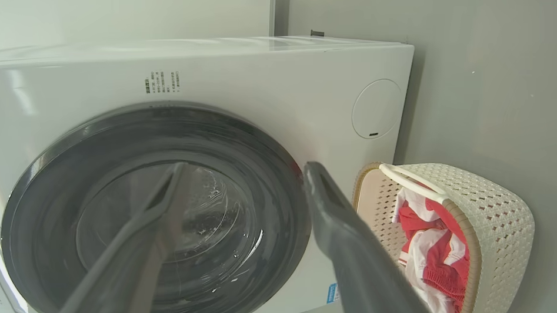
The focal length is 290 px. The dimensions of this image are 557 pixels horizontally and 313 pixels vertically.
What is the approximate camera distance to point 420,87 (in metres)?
0.56

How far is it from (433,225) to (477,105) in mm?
204

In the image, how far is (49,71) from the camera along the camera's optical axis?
0.34 meters

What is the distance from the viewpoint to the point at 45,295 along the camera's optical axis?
42.3 cm

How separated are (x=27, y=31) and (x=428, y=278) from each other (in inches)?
49.18

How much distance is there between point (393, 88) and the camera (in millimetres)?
539

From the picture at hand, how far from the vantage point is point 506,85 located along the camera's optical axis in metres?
0.42

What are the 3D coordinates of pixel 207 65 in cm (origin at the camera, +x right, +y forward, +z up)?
(-10.2, 41.2, 13.1)

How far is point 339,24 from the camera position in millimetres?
800

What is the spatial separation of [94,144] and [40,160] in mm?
74

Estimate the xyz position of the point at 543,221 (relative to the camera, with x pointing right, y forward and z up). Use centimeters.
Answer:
(34.4, 38.4, -8.5)

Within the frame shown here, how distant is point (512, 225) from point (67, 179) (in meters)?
0.59

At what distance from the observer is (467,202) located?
0.37 meters

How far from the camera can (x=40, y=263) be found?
408 millimetres

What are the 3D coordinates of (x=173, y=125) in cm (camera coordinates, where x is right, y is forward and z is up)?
(-15.0, 40.6, 4.4)

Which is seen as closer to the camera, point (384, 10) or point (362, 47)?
point (362, 47)

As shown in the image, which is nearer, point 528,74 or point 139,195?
point 528,74

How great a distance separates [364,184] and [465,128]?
0.18m

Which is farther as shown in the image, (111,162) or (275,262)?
(275,262)

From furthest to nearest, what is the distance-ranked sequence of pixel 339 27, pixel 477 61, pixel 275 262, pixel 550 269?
1. pixel 339 27
2. pixel 275 262
3. pixel 477 61
4. pixel 550 269

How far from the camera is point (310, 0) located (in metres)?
0.94

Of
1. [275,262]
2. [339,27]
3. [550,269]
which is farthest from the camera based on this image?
[339,27]

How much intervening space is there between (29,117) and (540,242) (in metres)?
0.69
